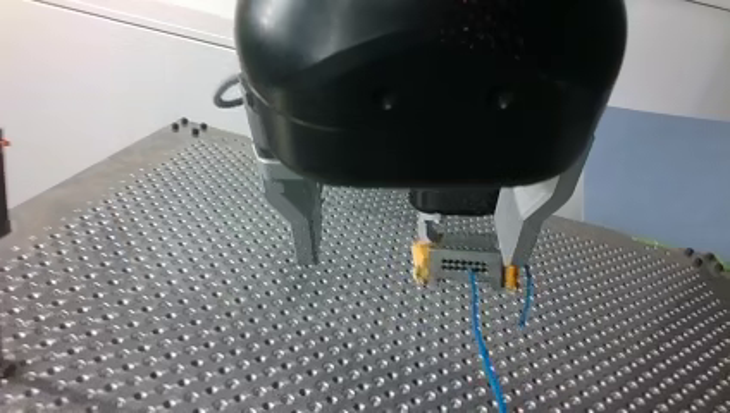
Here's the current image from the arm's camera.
What's the z-distance of the spot at pixel (532, 302) from the camera, in millimeters? Digits only.
553
What's the z-distance of the spot at pixel (18, 176) from the camera, in millimeters? Digits only.
1481
What's the z-distance of the spot at pixel (117, 107) from the camera, in millimeters? Digits only.
1341
